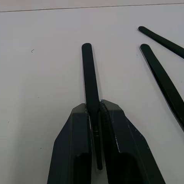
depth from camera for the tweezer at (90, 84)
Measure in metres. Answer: Around 0.109 m.
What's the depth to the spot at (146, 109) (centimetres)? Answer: Around 10.2 cm.
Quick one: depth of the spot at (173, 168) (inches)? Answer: Around 3.2 in.
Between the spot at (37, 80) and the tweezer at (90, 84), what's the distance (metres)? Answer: Around 0.041 m.
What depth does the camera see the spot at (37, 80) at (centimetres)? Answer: Around 11.3 cm.
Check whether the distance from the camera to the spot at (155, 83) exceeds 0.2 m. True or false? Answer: False.
